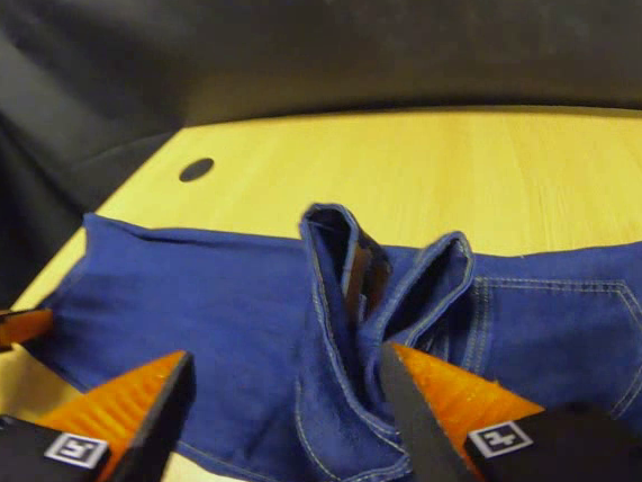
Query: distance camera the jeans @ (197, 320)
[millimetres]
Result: About 297 millimetres.
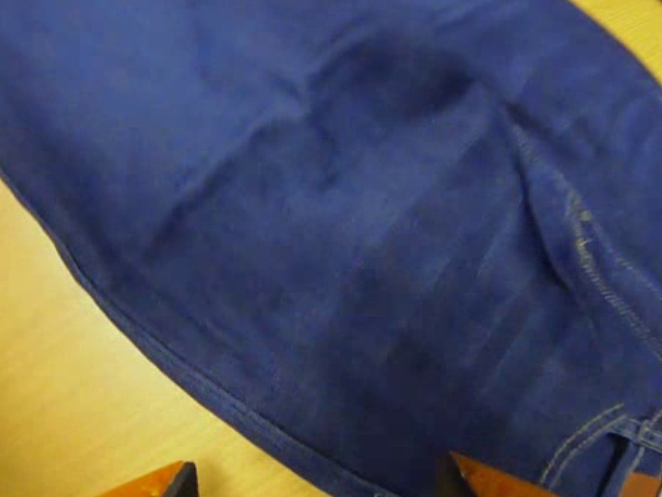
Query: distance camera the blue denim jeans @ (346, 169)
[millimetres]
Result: About 213 millimetres.
